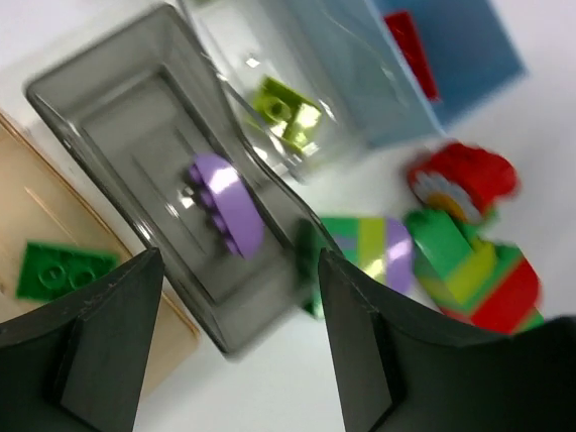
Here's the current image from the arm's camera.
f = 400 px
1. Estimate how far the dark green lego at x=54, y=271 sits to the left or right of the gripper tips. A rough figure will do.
left: 4 inches
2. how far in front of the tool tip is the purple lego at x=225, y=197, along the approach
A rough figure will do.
approximately 2 inches
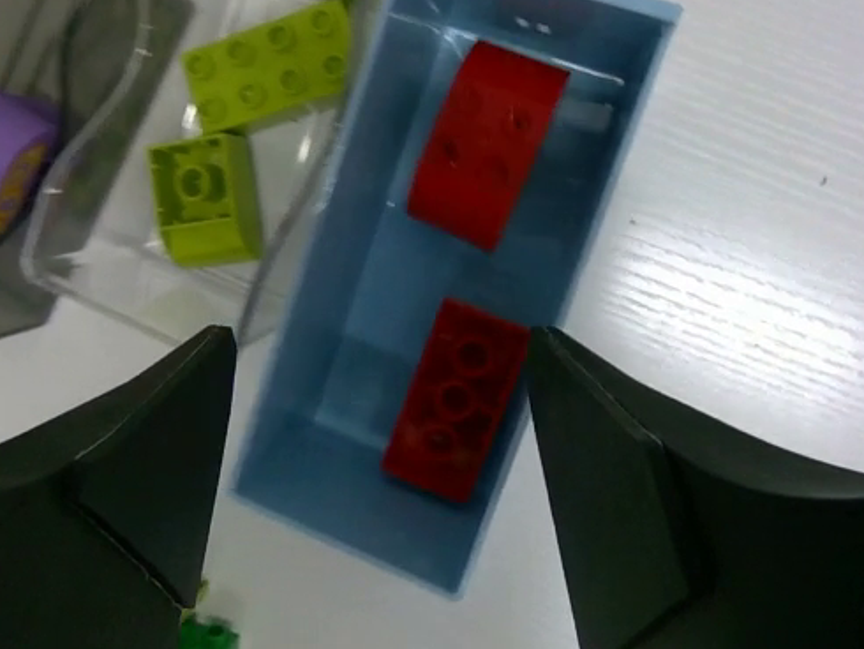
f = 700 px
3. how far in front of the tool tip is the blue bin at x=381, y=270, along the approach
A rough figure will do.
approximately 3 inches
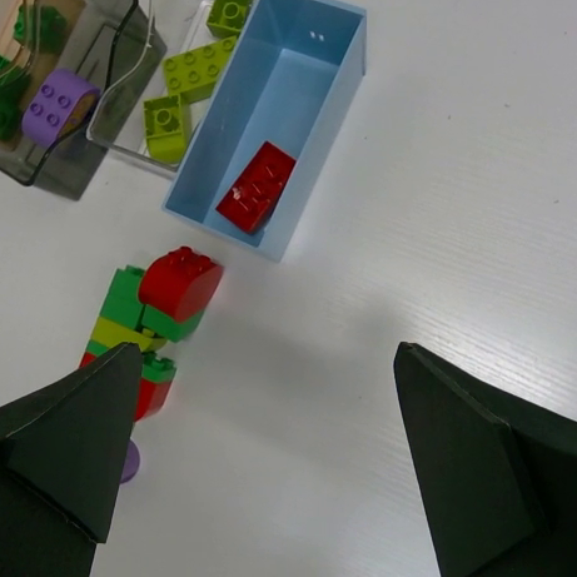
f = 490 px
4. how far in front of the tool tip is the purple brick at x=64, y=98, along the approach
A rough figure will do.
approximately 11 inches
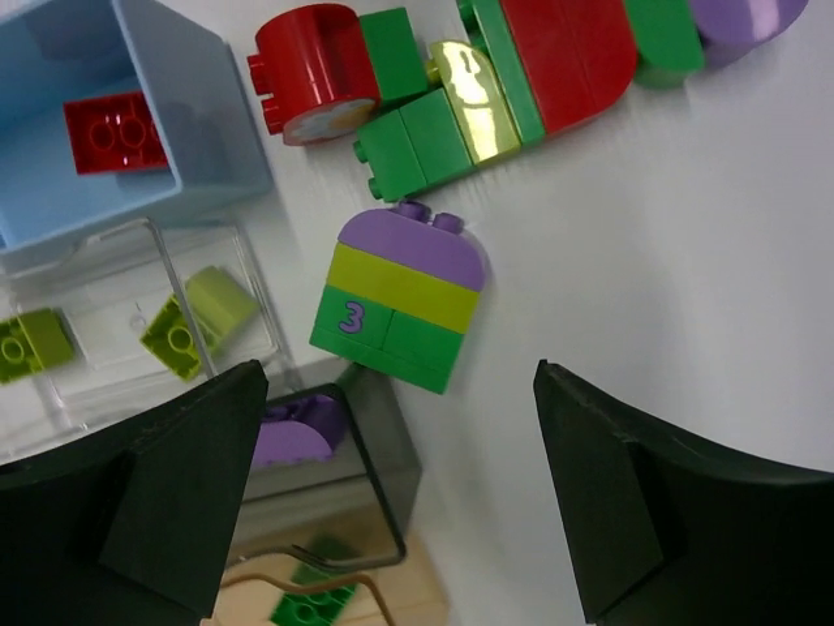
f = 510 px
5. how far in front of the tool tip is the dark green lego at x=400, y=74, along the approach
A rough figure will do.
approximately 4 inches
